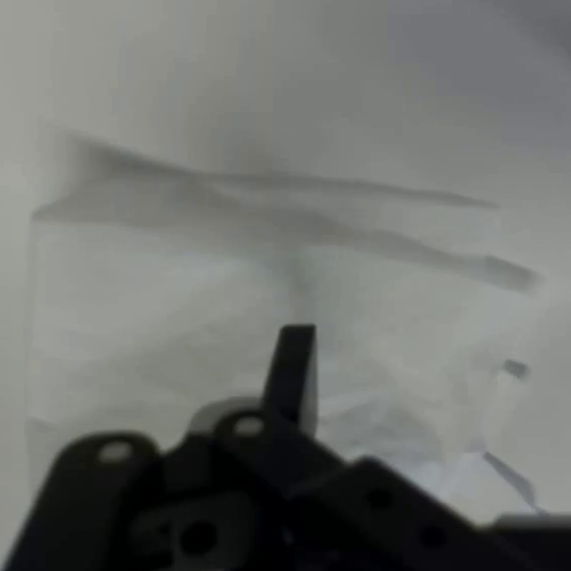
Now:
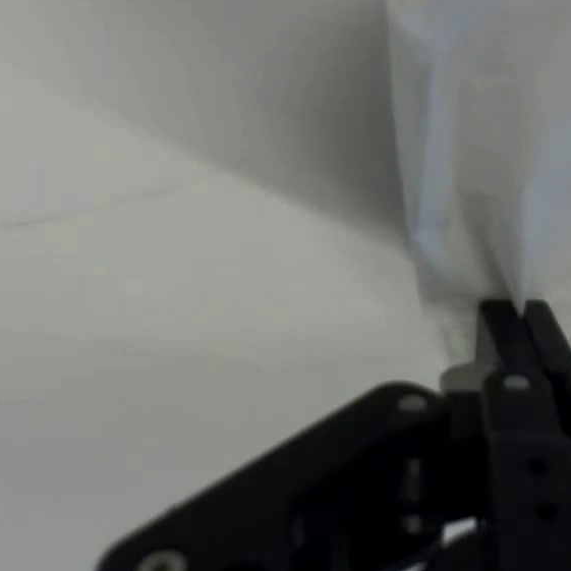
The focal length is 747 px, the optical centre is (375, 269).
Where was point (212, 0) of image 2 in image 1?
out of view
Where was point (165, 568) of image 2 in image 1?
on the gripper
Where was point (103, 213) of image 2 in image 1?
out of view
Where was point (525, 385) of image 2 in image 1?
on the gripper
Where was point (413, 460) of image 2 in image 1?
on the gripper
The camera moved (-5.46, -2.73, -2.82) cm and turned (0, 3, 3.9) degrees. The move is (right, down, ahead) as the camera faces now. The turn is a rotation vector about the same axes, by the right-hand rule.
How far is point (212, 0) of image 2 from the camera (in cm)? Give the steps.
Match in image 1: out of view, so can't triangulate
Estimated depth ≈ 13.9 cm
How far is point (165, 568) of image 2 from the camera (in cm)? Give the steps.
Match in image 1: it moves with the camera, so can't triangulate
Estimated depth ≈ 8.6 cm
